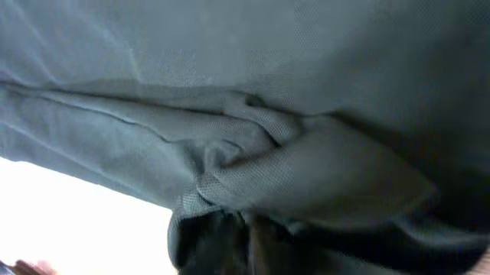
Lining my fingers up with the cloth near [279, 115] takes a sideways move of 16 mm right.
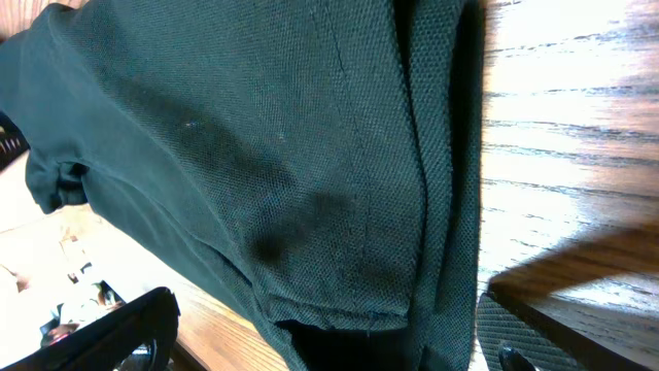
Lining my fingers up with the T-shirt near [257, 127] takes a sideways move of 23 mm left.
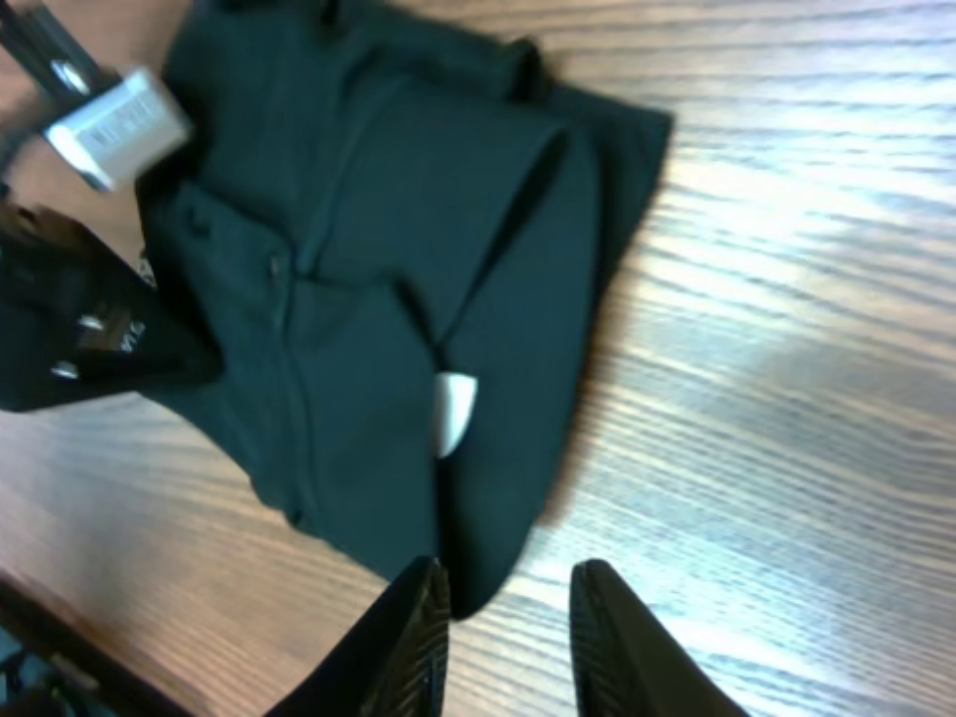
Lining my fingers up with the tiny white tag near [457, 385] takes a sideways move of 18 mm left.
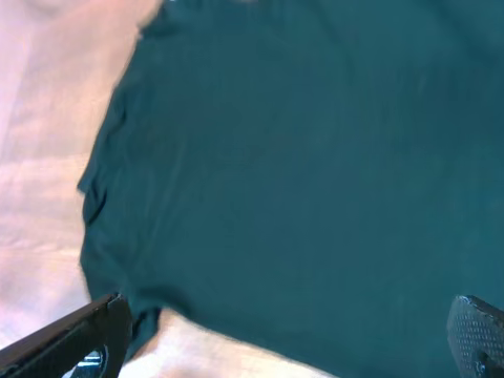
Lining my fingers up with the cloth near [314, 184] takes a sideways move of 24 mm right.
